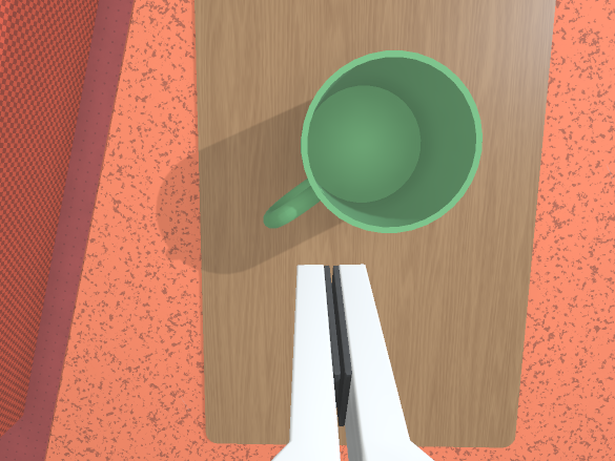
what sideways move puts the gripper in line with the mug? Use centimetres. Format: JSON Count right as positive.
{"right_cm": 5.6}

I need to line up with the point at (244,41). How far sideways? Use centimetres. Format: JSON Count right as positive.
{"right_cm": -4.3}

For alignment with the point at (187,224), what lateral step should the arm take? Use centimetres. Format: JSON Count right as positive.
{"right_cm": -8.8}

